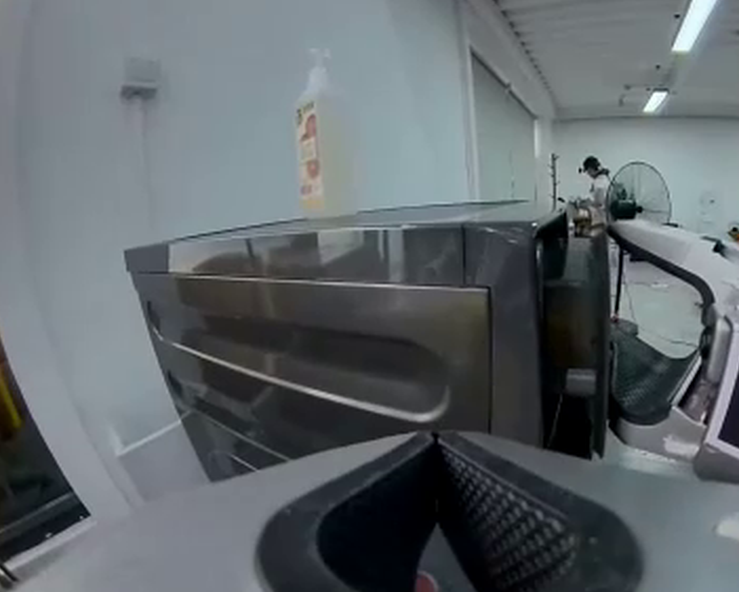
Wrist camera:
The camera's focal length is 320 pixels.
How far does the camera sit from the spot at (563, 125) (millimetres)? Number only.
4246
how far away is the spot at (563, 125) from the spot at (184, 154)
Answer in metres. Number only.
5.654
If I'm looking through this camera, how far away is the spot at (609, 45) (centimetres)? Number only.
226.1
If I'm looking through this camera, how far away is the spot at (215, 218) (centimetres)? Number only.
82.0
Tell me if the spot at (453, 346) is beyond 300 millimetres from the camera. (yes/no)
no
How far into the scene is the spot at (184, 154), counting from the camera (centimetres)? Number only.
72.6
